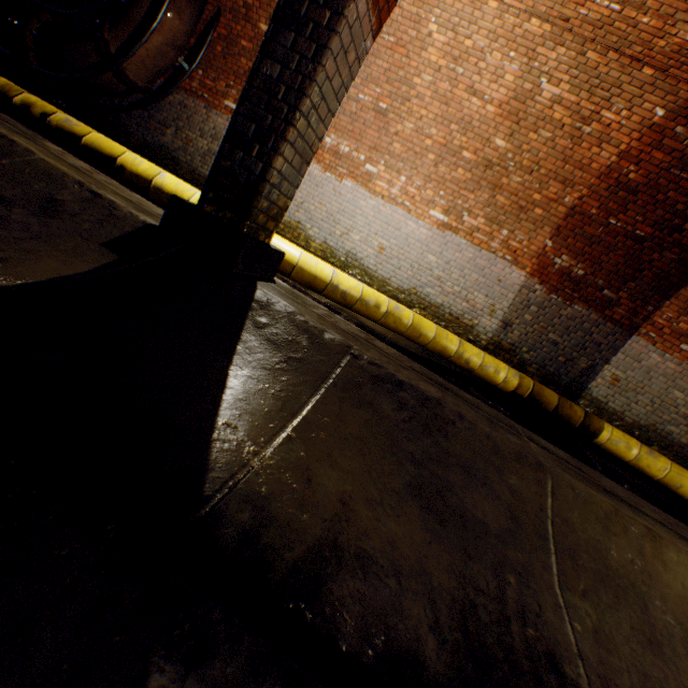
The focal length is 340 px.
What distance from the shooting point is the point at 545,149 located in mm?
5703

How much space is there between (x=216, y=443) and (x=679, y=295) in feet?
25.7

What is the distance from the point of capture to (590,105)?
5027 mm

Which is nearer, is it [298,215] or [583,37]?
[583,37]

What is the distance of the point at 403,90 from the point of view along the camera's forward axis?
614cm

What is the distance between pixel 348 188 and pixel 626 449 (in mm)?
6696

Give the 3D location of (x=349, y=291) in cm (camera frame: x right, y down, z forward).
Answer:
(8, -70, 465)

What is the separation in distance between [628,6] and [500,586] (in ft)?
18.9

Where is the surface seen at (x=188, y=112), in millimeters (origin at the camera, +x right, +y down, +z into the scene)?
(-3422, -5103, 7578)

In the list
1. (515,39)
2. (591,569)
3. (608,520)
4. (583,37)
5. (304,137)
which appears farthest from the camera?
(515,39)

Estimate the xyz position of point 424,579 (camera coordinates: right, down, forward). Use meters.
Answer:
(0.26, 0.76, 1.11)

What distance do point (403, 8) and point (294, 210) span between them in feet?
12.0

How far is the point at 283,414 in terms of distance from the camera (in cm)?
150

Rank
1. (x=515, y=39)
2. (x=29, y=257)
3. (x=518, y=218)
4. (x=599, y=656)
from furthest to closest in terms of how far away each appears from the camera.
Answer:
(x=518, y=218) > (x=515, y=39) > (x=29, y=257) > (x=599, y=656)

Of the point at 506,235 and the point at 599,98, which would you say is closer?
the point at 599,98

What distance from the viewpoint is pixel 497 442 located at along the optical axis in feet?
6.13

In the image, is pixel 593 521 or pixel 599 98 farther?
pixel 599 98

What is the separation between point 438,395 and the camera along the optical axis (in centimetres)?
208

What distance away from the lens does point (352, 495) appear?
1286mm

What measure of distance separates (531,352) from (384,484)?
20.4 feet

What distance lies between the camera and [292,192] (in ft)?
8.46

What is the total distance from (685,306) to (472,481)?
6.87 metres

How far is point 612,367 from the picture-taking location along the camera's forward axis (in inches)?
249
